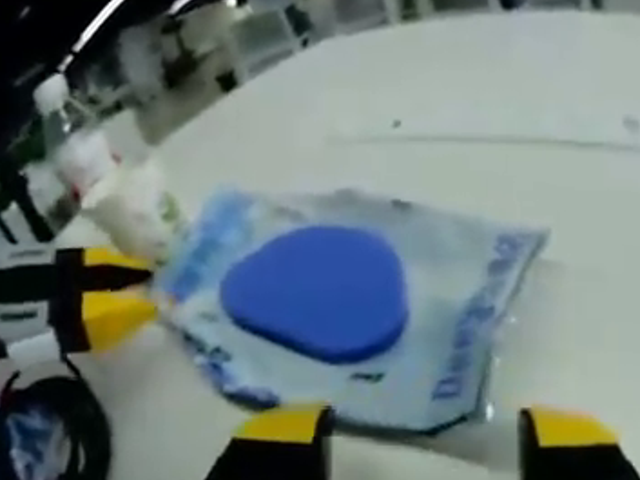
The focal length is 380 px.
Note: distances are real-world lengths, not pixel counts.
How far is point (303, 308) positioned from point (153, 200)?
0.14 meters

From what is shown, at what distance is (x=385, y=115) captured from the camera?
356 mm

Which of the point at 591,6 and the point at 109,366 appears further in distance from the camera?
the point at 591,6

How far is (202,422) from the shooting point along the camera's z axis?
0.16 m

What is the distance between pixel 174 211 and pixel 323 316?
0.497 feet

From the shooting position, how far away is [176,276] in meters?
0.23

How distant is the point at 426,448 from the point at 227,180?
0.32 m

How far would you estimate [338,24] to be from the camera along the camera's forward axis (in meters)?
2.52

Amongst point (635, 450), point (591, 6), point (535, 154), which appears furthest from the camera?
point (591, 6)

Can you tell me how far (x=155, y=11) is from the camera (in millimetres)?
4430

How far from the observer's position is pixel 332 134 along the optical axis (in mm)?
362

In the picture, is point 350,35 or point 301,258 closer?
point 301,258

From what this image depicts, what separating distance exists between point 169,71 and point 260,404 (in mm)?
5680

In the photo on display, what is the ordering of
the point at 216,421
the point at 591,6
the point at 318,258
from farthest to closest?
1. the point at 591,6
2. the point at 318,258
3. the point at 216,421

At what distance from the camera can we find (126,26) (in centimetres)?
430.7

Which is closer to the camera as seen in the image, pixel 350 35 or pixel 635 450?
pixel 635 450

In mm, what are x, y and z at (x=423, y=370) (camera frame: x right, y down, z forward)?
(36, 48, 132)

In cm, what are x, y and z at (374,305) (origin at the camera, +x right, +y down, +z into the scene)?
(2.3, 2.8, 16.3)

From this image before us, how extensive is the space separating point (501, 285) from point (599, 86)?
28.2 centimetres

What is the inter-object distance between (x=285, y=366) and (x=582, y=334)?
0.416ft

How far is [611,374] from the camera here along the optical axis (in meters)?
0.10

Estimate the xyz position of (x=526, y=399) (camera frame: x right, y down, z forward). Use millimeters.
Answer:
(71, 59, 115)

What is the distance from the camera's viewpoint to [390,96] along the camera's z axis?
39.5cm
